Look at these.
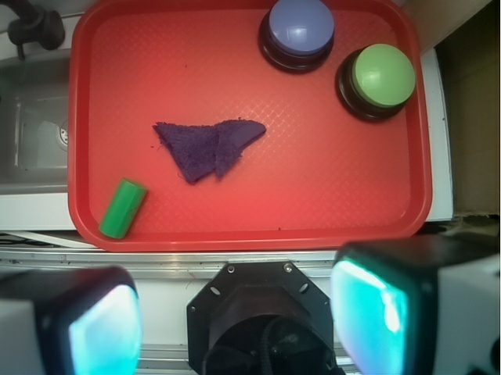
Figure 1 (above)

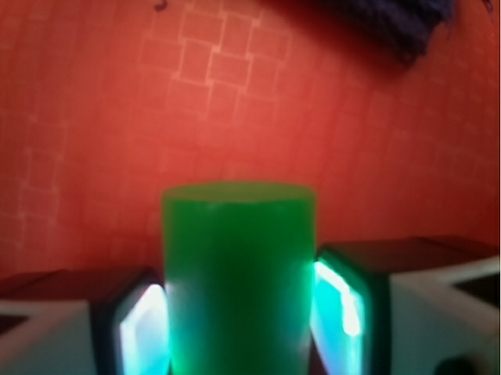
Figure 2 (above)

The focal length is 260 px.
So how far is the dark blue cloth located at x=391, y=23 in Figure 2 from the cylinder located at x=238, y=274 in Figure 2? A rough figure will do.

6 centimetres

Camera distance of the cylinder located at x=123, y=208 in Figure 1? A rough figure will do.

27 centimetres

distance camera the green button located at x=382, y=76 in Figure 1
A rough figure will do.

27 centimetres

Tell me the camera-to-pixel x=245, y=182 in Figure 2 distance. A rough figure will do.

6 centimetres

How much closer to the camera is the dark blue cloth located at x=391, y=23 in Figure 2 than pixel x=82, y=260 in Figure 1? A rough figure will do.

23 centimetres

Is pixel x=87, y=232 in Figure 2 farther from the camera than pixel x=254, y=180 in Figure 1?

no

